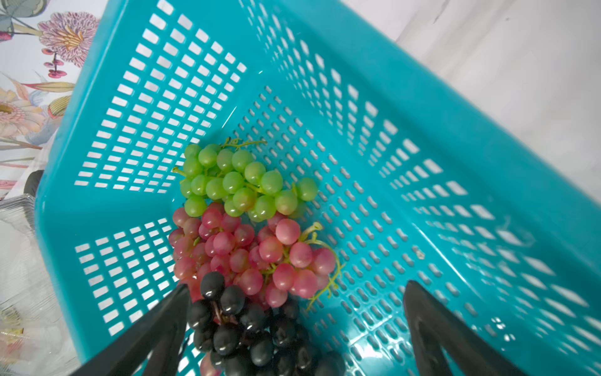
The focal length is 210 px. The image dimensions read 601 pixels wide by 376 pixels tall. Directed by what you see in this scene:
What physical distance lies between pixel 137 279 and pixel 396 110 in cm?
24.2

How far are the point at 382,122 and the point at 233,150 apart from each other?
0.525 ft

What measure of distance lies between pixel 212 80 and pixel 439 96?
180mm

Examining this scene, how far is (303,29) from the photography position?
8.5 cm

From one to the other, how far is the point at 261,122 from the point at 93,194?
165mm

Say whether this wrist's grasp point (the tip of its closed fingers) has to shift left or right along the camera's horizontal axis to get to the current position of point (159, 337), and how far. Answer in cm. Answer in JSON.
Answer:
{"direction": "left", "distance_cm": 4.5}

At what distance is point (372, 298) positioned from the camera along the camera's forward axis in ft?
0.552

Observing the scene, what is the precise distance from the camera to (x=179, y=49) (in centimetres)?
15.6

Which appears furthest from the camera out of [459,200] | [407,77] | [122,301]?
[122,301]

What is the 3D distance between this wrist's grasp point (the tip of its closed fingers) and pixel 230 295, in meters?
0.081

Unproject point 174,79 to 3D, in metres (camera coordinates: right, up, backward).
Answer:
(-0.095, 0.076, -0.168)

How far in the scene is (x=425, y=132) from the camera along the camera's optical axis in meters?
0.069

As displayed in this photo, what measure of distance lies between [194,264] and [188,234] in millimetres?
30

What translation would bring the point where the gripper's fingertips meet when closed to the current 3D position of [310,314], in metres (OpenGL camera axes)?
(0.014, -0.061, -0.093)

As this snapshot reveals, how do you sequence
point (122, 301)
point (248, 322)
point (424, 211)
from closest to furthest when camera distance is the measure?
1. point (424, 211)
2. point (248, 322)
3. point (122, 301)

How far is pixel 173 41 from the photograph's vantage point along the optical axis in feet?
0.493

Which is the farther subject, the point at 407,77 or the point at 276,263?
the point at 276,263

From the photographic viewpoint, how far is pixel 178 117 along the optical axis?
192 millimetres

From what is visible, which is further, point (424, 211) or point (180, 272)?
point (180, 272)

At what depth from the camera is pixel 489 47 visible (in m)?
0.139

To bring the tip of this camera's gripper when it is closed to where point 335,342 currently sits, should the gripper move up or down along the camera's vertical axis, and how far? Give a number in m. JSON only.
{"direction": "down", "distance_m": 0.078}

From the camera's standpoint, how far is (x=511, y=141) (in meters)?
0.057

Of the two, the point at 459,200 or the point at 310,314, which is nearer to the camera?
the point at 459,200

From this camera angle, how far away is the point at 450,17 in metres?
0.147

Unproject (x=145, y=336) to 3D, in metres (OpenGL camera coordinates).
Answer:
(-0.045, -0.044, -0.064)

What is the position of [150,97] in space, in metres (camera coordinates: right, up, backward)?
(-0.115, 0.062, -0.169)

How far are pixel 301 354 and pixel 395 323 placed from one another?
0.076 m
